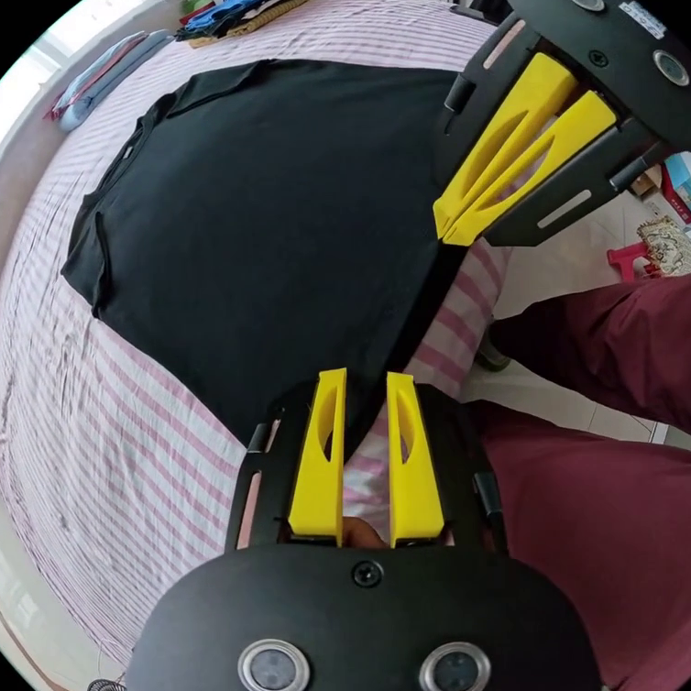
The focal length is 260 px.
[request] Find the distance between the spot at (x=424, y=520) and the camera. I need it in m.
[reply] 0.057 metres
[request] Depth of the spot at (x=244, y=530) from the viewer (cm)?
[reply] 5.7 centimetres
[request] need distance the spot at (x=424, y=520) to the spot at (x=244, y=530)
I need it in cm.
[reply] 5.0 centimetres
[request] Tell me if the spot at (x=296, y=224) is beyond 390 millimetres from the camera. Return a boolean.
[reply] false
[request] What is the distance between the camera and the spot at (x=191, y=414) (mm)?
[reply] 243 millimetres
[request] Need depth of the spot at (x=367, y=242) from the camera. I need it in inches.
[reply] 8.4 inches
